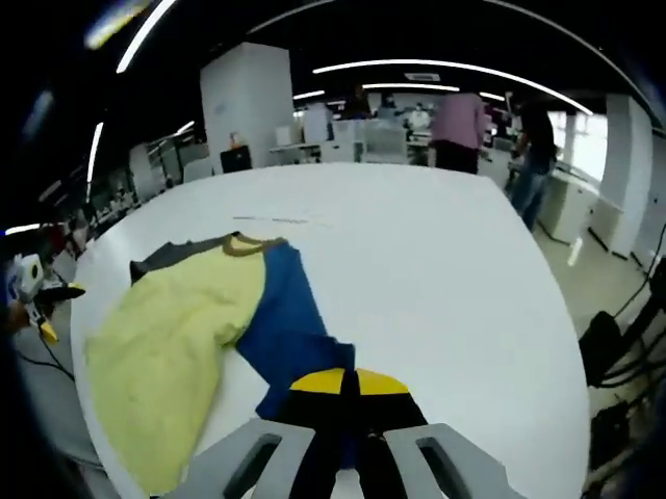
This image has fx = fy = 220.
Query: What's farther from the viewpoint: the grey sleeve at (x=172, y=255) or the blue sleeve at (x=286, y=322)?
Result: The grey sleeve
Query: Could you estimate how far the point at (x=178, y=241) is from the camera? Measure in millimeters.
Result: About 446 mm
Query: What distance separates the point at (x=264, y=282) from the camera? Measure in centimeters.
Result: About 28.2 cm
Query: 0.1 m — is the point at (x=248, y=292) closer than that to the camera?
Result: No
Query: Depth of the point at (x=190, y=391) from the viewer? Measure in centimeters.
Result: About 15.5 cm
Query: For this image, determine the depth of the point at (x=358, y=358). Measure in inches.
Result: About 7.7 in
